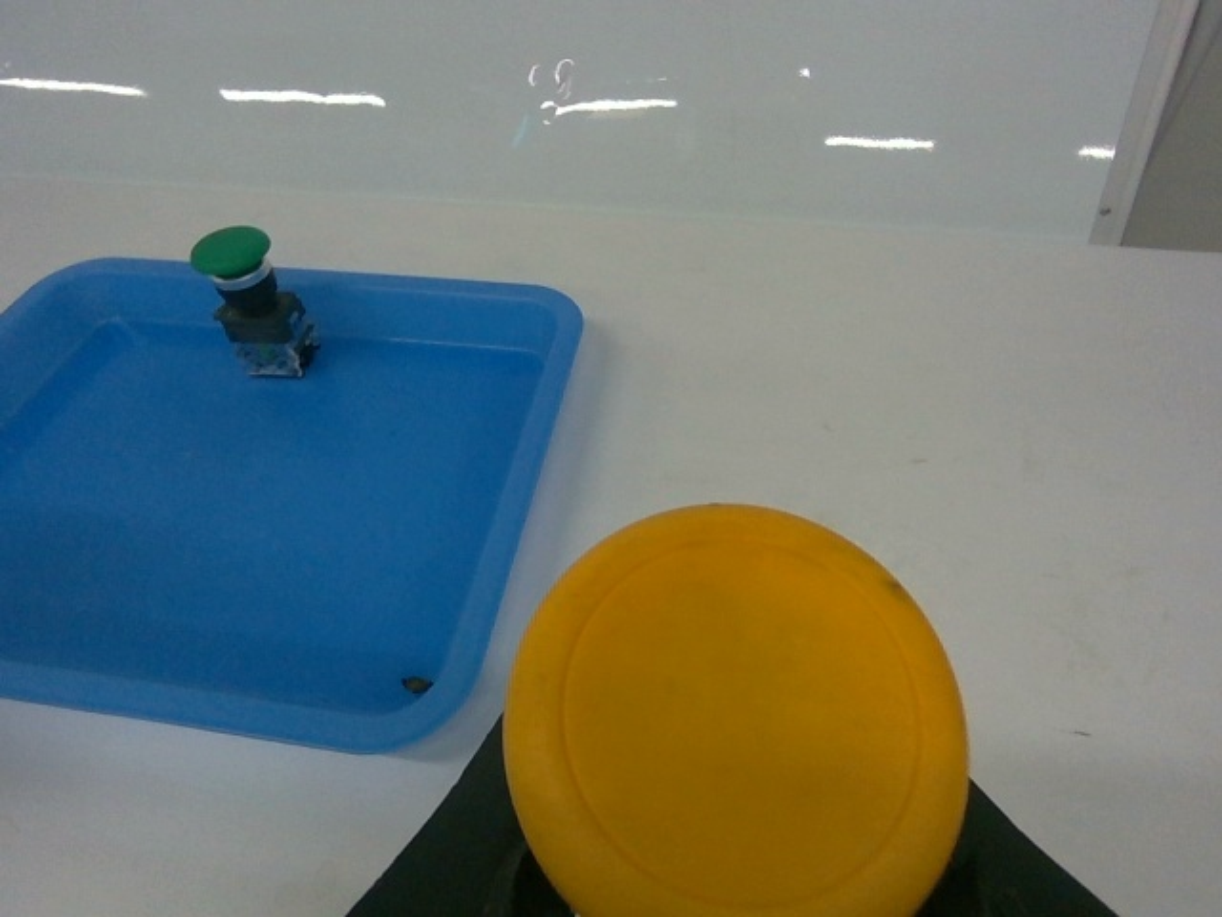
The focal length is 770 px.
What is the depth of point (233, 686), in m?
0.307
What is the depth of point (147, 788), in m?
0.285
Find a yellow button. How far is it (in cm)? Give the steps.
Location: (736, 726)
Edge pixels: (505, 710), (963, 710)
Size in the image = 963 - 505 = 458 px
Real size ≈ 3.9 cm
Depth = focal length × real size / size in the image = 770 × 3.9 / 458 = 6.6 cm
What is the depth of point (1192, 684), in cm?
29.8
